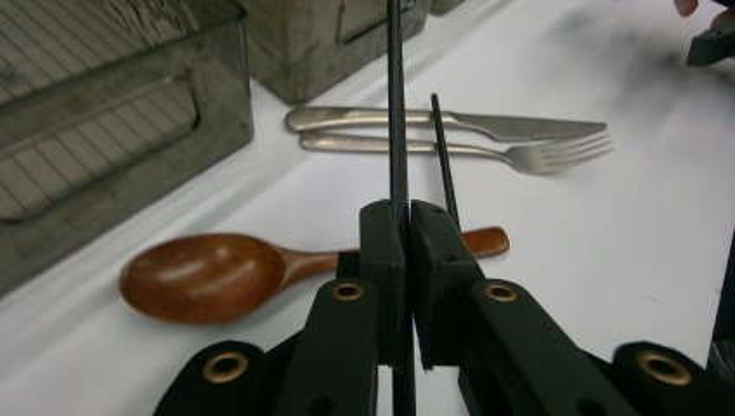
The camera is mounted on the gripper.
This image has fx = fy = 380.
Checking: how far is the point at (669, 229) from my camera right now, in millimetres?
235
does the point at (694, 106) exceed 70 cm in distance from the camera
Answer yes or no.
No.
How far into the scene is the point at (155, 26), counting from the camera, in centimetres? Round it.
23
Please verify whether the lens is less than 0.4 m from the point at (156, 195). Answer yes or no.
Yes.
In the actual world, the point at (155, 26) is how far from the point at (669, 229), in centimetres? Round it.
34
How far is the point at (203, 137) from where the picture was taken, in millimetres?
186
